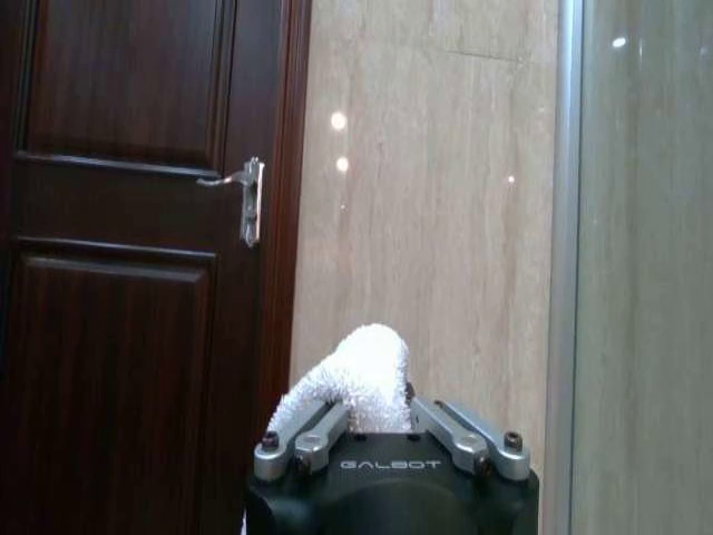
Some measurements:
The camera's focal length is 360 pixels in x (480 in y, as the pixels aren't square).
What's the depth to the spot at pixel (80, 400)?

About 0.768 m

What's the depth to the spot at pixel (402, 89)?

About 0.717 m

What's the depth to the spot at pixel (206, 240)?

About 0.787 m

